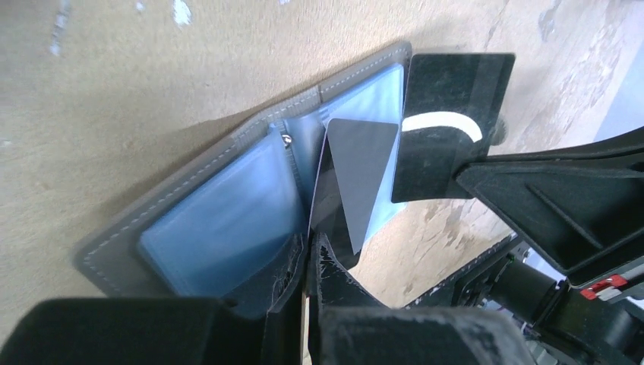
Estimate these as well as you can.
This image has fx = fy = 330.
Q: Does the wallet at (205, 228) lie beyond 57 mm of the camera?
A: yes
Q: Does the spot at (269, 176) lie beyond 300 mm of the camera?
A: no
Q: Does the spot at (52, 162) lie beyond 50 mm of the camera?
A: yes
Q: Does the spot at (231, 148) lie beyond 50 mm of the camera?
A: yes
Q: Does the spot at (459, 147) lie beyond 430 mm of the camera?
A: no
Q: Does the spot at (127, 194) lie beyond 200 mm of the camera?
A: no
Q: Distance from camera: which is greater, the spot at (241, 185) or the spot at (396, 154)?
A: the spot at (396, 154)
Q: Say how far the wallet at (205, 228) is from the spot at (241, 185). I need it in millimeters.
A: 20 mm
